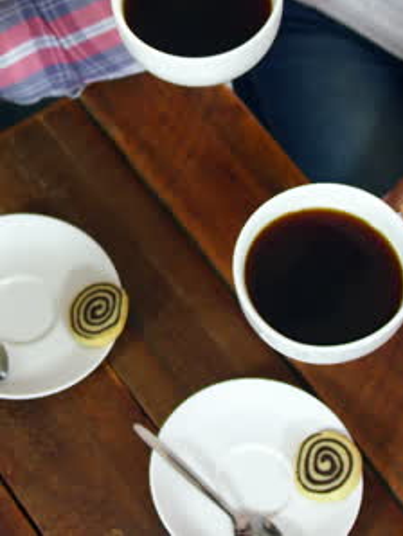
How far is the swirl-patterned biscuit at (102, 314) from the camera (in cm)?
137.1
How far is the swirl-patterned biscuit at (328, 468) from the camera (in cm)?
133.6
